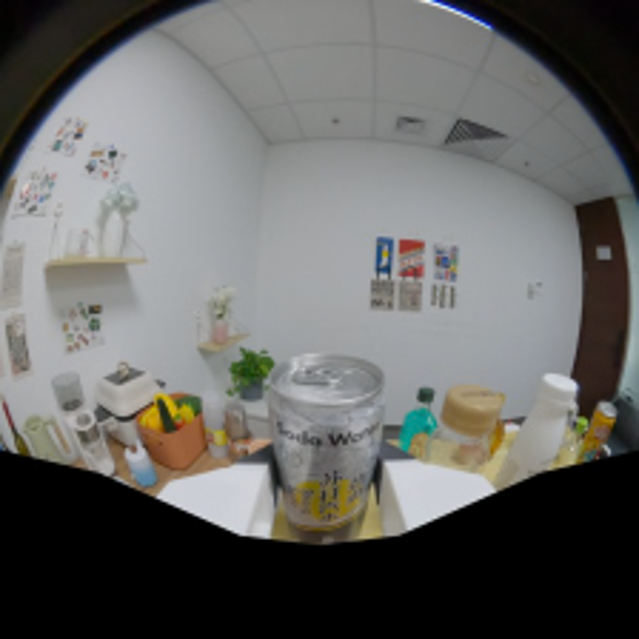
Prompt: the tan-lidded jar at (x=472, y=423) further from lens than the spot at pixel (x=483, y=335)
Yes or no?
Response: No

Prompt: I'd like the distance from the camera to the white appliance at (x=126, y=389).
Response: 54.1 cm

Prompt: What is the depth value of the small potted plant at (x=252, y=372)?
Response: 133.3 cm

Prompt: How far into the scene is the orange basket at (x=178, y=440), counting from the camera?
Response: 52.2 cm

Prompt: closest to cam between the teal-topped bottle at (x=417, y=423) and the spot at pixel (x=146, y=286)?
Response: The teal-topped bottle at (x=417, y=423)

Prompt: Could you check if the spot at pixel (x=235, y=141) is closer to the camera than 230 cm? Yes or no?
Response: Yes

